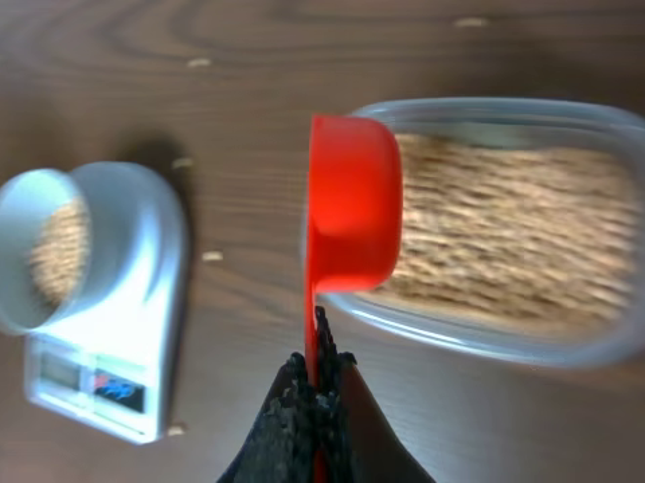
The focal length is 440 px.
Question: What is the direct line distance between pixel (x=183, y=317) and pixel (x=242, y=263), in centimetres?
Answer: 7.0 cm

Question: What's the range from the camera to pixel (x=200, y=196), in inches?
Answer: 14.2 in

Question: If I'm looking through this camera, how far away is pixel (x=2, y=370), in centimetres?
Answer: 43.4 cm

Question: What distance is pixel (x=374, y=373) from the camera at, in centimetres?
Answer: 29.2 cm

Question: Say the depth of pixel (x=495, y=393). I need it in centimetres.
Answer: 26.3 cm

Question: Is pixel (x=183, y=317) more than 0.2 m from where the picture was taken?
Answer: yes

